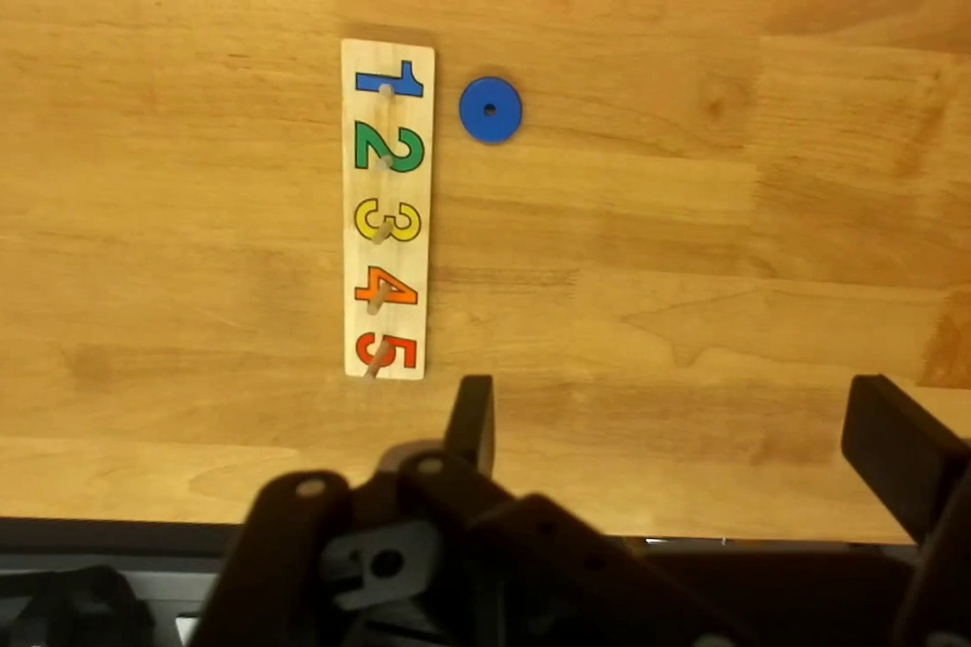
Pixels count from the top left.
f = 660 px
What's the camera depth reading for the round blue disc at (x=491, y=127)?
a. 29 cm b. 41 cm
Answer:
b
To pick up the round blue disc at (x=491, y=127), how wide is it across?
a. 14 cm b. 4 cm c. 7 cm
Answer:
b
